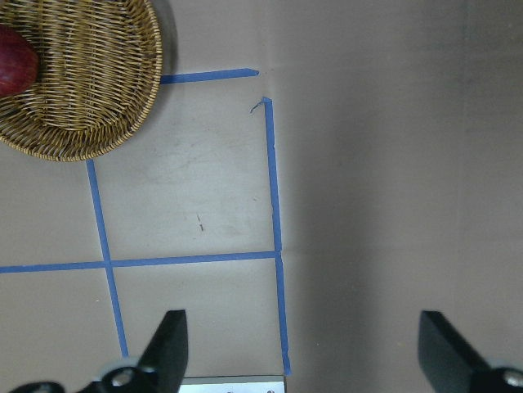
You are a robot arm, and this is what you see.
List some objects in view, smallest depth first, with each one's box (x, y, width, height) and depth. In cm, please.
- red apple: [0, 25, 38, 72]; 41.8 cm
- brown wicker basket: [0, 0, 162, 161]; 46.6 cm

